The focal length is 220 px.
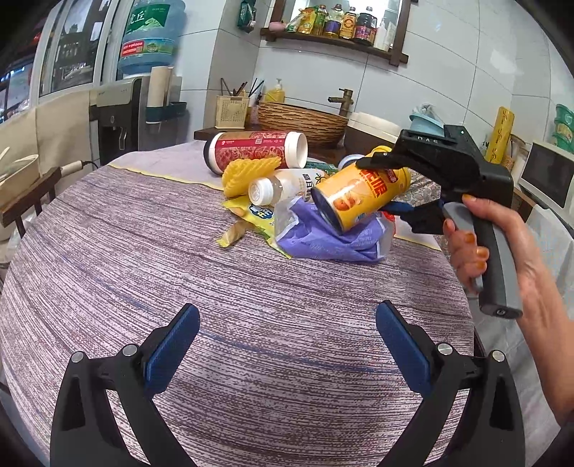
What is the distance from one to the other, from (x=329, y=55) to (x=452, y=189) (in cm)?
111.1

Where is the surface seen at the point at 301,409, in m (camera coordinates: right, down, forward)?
(0.010, 0.125, 0.129)

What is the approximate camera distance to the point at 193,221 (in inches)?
11.03

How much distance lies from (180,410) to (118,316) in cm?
10.2

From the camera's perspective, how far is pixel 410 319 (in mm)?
214

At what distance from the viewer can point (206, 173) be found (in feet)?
1.319

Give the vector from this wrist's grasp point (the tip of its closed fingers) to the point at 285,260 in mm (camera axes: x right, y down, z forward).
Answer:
(-3, -12, 127)

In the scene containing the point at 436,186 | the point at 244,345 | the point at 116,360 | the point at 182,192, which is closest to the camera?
the point at 116,360

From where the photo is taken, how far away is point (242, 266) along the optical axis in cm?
23.7

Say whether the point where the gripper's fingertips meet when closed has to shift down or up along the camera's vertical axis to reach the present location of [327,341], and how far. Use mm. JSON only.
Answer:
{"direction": "down", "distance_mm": 55}

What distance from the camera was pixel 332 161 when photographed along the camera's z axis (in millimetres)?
696

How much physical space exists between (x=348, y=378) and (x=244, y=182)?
0.269 m

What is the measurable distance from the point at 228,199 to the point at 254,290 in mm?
182

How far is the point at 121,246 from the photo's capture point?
0.699ft

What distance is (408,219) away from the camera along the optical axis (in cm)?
25.4

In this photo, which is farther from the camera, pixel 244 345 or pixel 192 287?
pixel 192 287

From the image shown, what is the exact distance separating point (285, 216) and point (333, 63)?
107.6 centimetres

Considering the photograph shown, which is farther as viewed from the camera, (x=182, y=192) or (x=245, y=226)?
(x=182, y=192)

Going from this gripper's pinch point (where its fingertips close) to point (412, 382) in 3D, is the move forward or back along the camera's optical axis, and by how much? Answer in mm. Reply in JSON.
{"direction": "back", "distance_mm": 67}

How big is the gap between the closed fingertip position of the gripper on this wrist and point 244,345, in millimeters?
71

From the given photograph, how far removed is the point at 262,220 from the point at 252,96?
1.047m

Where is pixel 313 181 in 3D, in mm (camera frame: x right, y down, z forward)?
(38, -92, 329)

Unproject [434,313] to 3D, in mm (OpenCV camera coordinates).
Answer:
(188, 93, 227)

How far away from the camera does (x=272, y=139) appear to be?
32.3 centimetres

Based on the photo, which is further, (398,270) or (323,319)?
(398,270)

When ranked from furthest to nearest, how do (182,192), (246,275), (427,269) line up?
(182,192) → (427,269) → (246,275)

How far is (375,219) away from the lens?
25.8 cm
